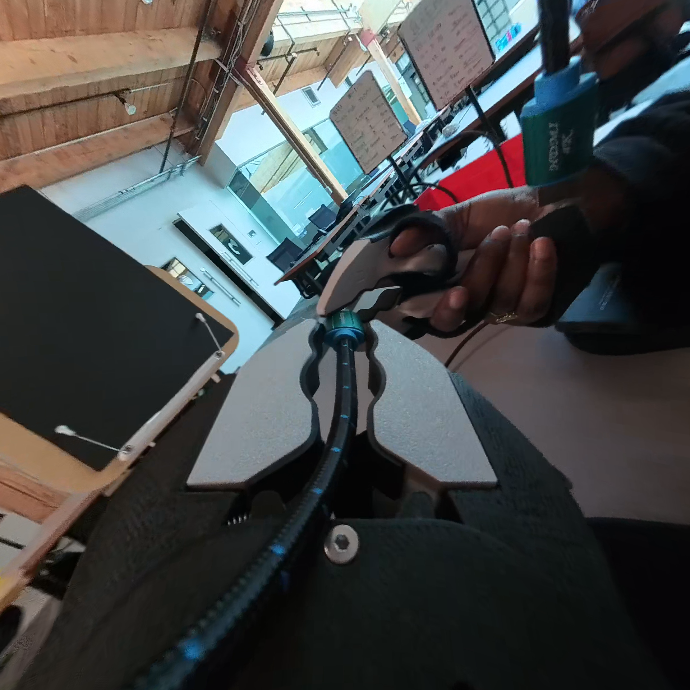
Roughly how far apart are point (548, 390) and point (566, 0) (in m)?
0.225

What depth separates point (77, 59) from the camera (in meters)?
2.622

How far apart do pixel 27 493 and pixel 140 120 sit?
479.3cm

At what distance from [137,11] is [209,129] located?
6.052ft

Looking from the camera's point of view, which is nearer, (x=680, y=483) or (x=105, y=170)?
(x=680, y=483)

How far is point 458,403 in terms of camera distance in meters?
0.082

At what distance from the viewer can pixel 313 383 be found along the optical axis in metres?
0.104

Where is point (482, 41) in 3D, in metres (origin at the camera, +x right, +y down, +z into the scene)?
(0.516, -1.137, 1.085)

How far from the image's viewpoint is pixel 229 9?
354.3 cm

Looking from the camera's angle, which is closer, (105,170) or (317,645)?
(317,645)

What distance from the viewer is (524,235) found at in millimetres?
174

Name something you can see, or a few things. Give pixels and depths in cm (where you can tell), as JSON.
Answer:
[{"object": "switch", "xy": [616, 306], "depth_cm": 21.8}, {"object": "black braided HDMI cable", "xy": [345, 395]}, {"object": "tan table", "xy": [560, 410], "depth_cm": 21.6}]

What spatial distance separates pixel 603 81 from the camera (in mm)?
1379

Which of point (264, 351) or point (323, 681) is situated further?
point (264, 351)

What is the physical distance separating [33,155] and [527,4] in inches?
241.41

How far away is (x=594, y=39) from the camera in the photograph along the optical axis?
1295 millimetres

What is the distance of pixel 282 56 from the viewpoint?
492.8 centimetres

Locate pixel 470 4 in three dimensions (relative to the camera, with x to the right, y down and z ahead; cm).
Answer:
(44.7, -121.0, 102.8)
